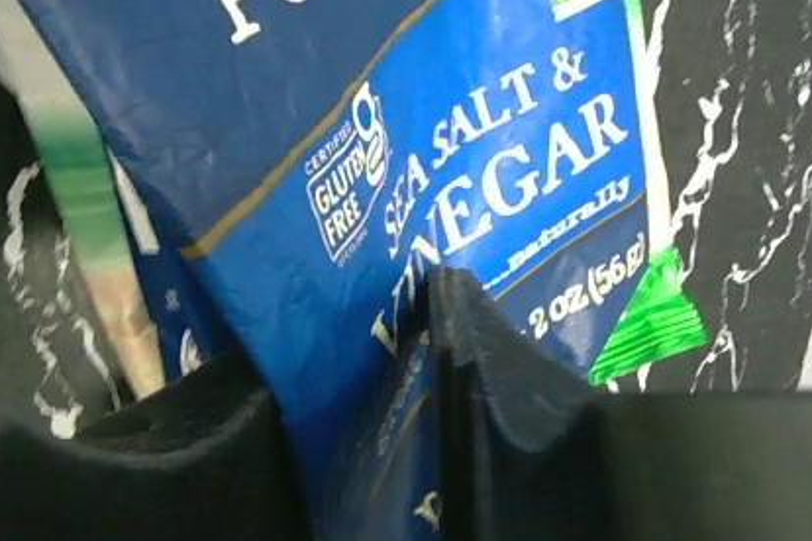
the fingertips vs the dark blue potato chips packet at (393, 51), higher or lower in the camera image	lower
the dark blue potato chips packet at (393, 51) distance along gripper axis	0.026 meters
